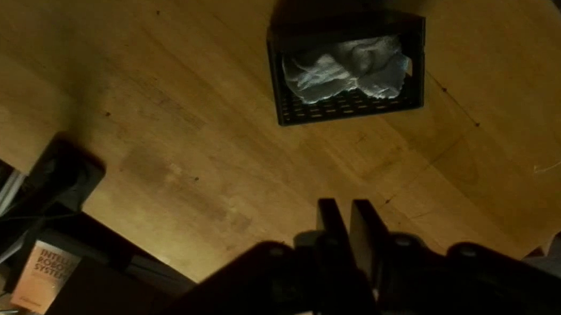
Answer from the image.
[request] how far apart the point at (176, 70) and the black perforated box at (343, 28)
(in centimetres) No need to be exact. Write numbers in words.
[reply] Twenty-two centimetres
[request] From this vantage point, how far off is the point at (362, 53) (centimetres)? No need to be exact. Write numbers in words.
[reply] Thirty-eight centimetres
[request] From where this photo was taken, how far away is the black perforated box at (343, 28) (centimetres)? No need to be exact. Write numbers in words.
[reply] Thirty-five centimetres
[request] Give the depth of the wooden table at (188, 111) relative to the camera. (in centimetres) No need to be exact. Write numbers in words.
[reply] Fifty centimetres
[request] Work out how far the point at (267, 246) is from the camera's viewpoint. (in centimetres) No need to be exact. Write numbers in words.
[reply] Twelve centimetres
